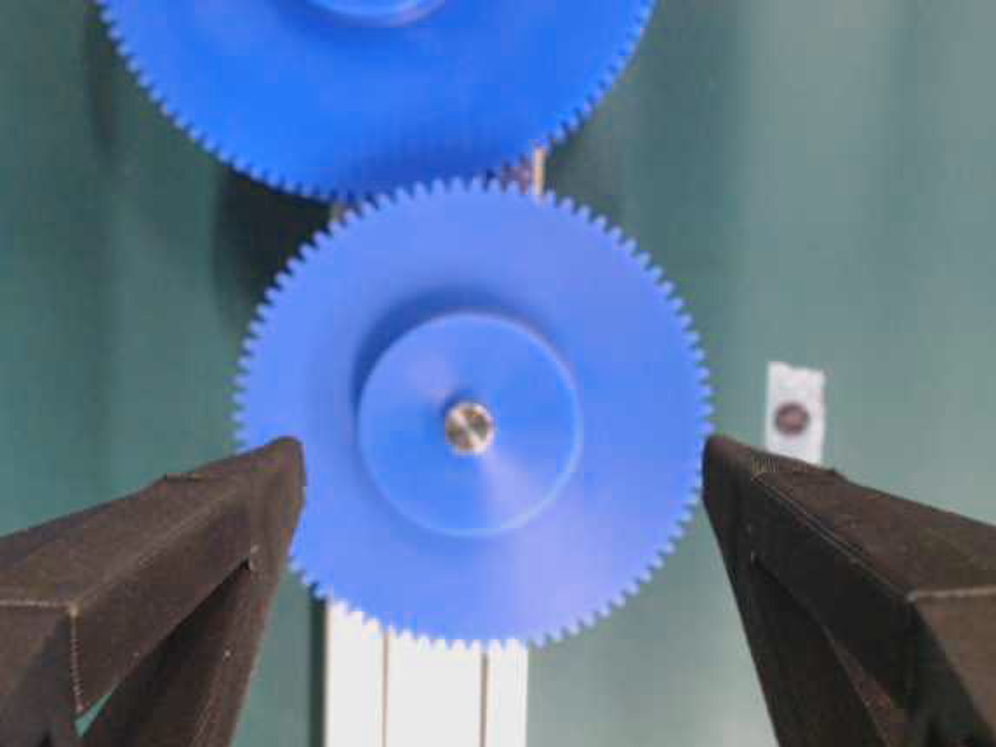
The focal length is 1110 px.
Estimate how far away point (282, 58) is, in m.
0.289
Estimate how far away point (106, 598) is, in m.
0.101
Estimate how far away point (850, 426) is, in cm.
34.8
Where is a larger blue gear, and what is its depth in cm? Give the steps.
Location: (496, 299)
Opposite edges: (435, 636), (509, 191)
Span in the image = sqrt((509 - 435)^2 + (636 - 191)^2) = 451 px
Physical span: about 11.6 cm
Distance from the camera = focal length * physical span / span in the image = 1110 * 11.6 / 451 = 28.5 cm
